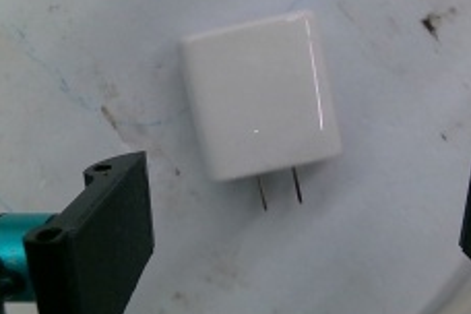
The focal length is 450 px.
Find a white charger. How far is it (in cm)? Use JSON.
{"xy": [255, 67], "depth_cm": 14.8}
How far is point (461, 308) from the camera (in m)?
0.184
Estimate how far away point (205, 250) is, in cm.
18.0
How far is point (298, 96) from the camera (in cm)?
14.9
